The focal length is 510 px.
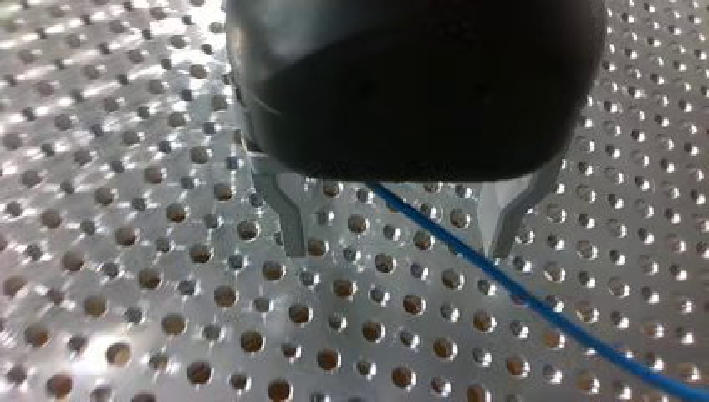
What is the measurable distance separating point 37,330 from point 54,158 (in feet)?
0.228

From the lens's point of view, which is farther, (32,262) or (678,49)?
(678,49)

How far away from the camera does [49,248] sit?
188 mm

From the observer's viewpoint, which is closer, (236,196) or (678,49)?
(236,196)

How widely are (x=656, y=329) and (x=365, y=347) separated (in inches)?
4.80

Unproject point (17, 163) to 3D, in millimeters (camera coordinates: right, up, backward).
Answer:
(-135, 21, -201)

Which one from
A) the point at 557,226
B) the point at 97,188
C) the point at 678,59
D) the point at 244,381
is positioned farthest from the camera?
the point at 678,59

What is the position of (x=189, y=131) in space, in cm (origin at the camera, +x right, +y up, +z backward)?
(-7.3, 3.7, -21.8)

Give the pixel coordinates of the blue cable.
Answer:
[504,278]

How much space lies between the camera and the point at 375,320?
0.195 meters

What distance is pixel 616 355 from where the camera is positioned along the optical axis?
200mm

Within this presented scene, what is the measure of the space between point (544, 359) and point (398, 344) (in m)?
0.058

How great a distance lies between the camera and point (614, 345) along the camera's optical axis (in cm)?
20.4

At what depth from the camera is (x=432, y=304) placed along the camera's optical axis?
0.659 feet

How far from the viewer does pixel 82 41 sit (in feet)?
0.756

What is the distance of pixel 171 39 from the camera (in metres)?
0.238

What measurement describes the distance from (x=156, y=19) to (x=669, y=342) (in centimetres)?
26.8

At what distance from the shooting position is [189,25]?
0.243 meters
